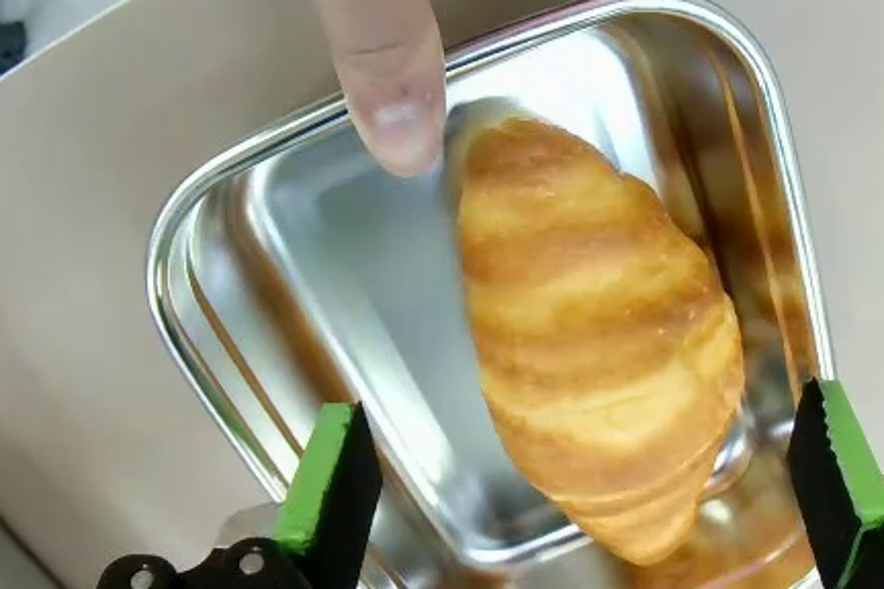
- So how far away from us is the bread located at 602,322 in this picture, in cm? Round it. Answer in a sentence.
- The photo places the bread located at 602,322 at a depth of 16 cm.
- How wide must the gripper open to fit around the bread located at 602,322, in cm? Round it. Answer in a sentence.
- The span of the bread located at 602,322 from edge to edge is 6 cm.
